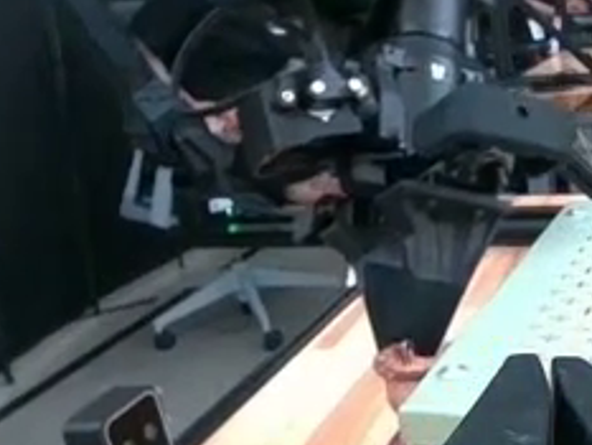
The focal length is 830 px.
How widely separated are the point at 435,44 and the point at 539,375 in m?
0.314

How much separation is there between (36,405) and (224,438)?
2318 mm

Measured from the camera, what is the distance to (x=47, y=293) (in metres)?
3.075

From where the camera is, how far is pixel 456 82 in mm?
375

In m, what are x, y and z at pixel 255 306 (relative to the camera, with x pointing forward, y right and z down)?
(3.016, -0.130, 0.296)

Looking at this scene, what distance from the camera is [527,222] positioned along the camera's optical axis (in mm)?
781

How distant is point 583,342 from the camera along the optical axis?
247mm

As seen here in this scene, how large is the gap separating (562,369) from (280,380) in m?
0.493

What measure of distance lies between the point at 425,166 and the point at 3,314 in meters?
2.718

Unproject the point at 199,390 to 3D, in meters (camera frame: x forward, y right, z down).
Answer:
(2.570, -0.274, 0.500)

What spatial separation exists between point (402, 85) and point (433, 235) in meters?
0.068

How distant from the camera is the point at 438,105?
0.333 meters

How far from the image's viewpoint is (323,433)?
49.5 cm

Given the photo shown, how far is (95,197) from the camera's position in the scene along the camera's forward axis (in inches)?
130.76

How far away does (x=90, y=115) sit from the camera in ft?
10.752

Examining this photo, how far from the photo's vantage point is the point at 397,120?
1.177 feet

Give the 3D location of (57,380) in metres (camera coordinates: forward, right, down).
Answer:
(2.823, -0.731, 0.501)
